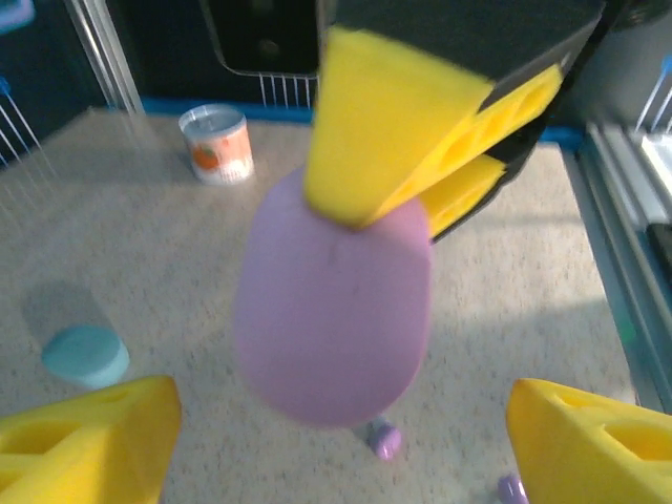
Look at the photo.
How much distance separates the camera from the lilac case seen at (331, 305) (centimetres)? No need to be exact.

~8 centimetres

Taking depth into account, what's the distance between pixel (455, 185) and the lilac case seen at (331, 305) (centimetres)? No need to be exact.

~6 centimetres

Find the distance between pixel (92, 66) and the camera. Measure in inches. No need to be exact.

~25 inches

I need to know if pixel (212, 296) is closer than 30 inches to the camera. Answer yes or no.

Yes

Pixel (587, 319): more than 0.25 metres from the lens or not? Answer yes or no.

Yes

